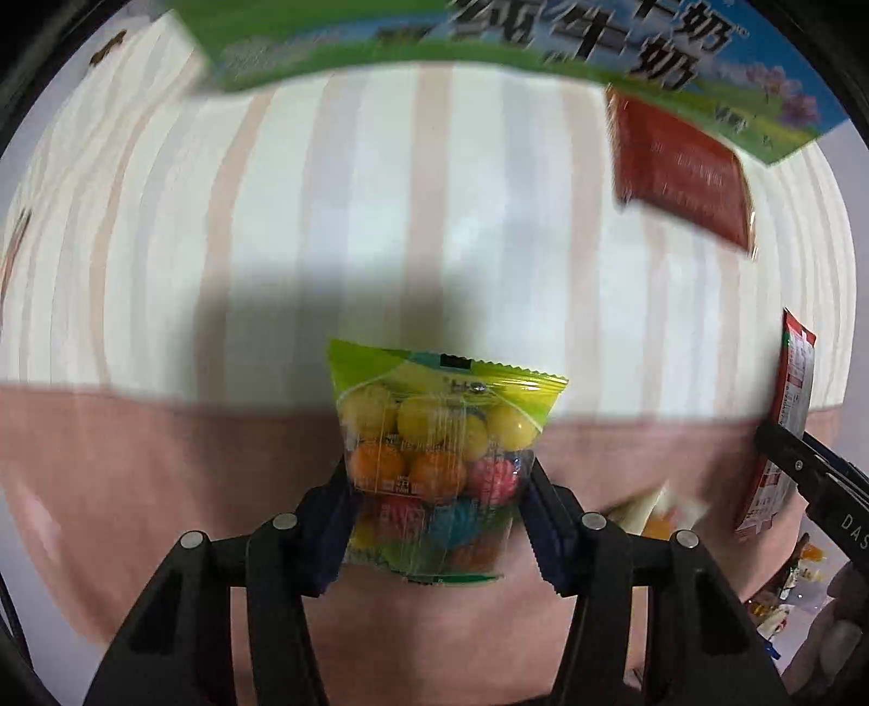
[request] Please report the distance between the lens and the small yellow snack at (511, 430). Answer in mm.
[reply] 85
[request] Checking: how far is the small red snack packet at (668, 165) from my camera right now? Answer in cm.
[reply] 10.6
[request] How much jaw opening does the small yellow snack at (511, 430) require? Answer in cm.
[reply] 1.1
